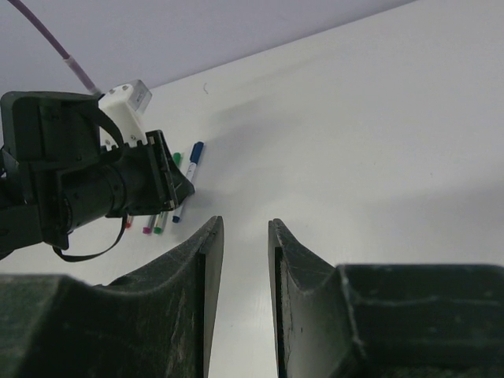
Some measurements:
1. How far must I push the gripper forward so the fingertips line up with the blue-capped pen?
28.8 cm
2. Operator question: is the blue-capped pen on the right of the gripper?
no
